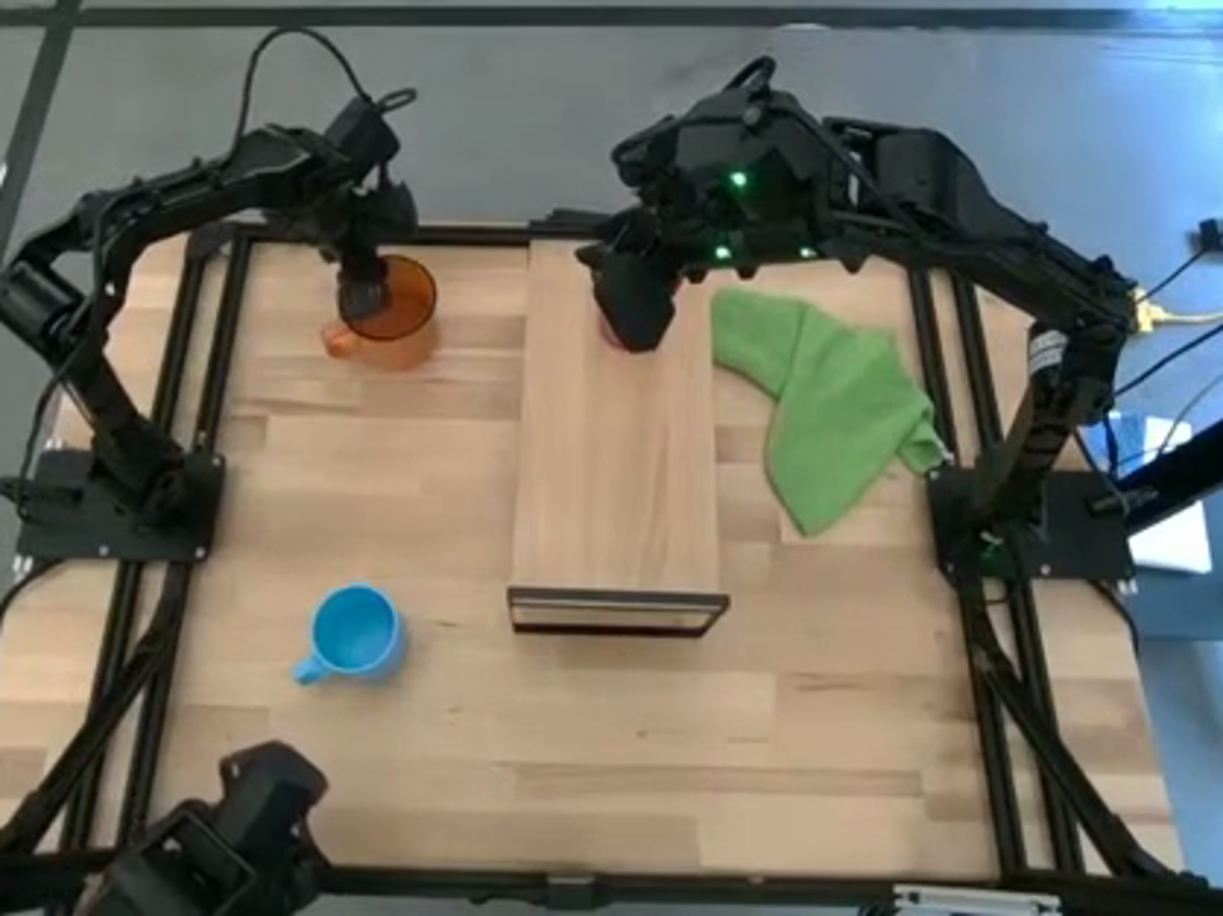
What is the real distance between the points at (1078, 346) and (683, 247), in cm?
28.2
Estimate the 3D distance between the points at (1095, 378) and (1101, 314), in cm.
6.4
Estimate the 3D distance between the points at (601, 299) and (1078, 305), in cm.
31.2
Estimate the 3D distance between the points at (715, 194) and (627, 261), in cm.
7.6
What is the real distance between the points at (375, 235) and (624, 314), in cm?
44.9
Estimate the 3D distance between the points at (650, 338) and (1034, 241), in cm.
25.2
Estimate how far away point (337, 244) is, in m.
0.974
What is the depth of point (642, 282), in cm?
62.3
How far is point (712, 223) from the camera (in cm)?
62.0
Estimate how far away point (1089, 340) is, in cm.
63.5
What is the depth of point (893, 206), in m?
0.545
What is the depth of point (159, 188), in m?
0.757
